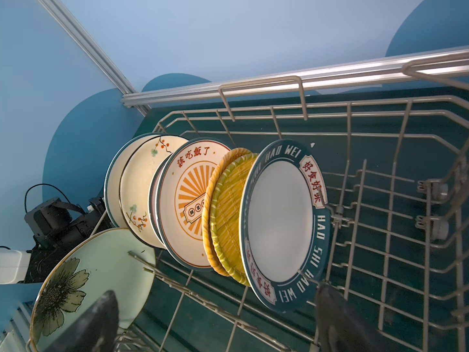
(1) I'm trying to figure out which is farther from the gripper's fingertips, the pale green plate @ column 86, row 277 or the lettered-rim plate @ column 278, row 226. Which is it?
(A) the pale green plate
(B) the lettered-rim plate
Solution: (A) the pale green plate
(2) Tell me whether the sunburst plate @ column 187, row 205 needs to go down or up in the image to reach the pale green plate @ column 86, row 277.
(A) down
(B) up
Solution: (A) down
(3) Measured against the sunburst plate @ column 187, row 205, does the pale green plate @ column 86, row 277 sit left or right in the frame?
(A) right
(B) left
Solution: (B) left
